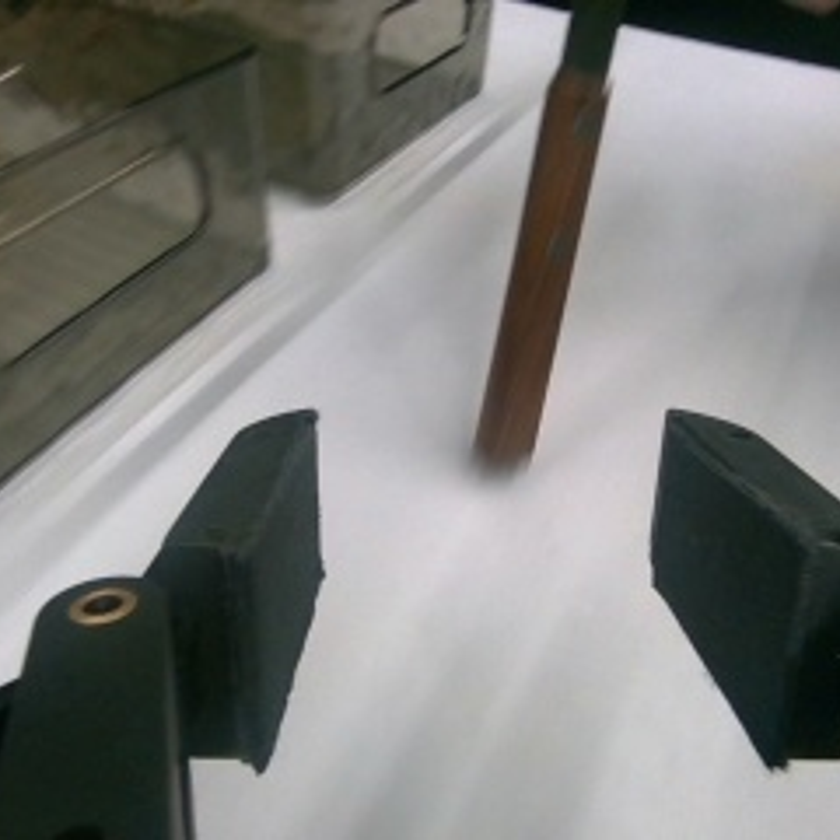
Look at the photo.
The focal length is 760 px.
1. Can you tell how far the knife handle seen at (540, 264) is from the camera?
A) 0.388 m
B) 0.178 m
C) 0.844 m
B
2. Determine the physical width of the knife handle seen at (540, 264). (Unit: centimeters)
1.4 cm
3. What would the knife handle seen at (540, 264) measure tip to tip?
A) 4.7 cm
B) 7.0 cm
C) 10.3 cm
C
